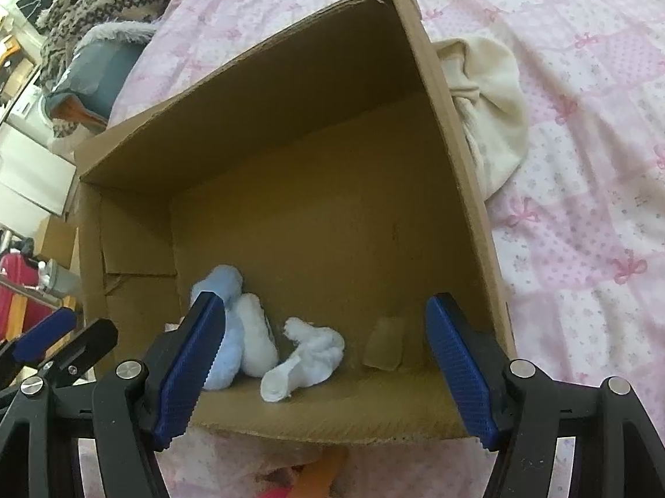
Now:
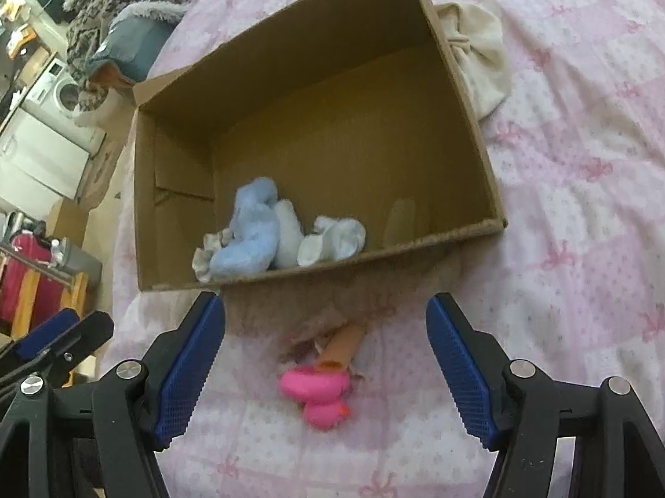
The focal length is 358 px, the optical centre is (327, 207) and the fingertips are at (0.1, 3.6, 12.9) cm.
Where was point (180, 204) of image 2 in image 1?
[136, 288]
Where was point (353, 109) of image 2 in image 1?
[331, 182]
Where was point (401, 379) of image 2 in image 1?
out of view
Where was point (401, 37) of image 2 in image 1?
[394, 85]
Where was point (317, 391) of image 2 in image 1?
out of view
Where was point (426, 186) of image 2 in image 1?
[419, 289]
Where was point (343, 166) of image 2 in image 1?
[318, 258]
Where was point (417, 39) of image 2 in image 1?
[413, 89]
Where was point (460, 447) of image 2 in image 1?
out of view
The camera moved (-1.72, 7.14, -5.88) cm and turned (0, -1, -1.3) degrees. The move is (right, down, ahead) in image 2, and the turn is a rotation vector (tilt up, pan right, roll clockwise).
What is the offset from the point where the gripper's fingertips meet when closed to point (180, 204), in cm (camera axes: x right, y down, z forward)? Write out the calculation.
Same point in image 1: (136, 288)
Lens distortion: too large to triangulate
Depth ≈ 34.3 cm
Right of the camera ≈ -15.0 cm
Down from the camera ≈ -0.3 cm
From the fingertips = (right, down, depth) − fingertips = (-15.0, -0.3, 34.3) − (0.1, 3.6, 12.9) = (-15.1, -3.9, 21.4) cm
Is that point where the fingertips would close? no
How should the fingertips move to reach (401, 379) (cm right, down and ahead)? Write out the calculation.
Same point in image 1: out of view, so can't triangulate
Depth ≈ 21.8 cm
Right of the camera ≈ 5.0 cm
Down from the camera ≈ 11.6 cm
From the fingertips = (right, down, depth) − fingertips = (5.0, 11.6, 21.8) − (0.1, 3.6, 12.9) = (4.9, 8.0, 8.9) cm
Is that point where the fingertips would close? no
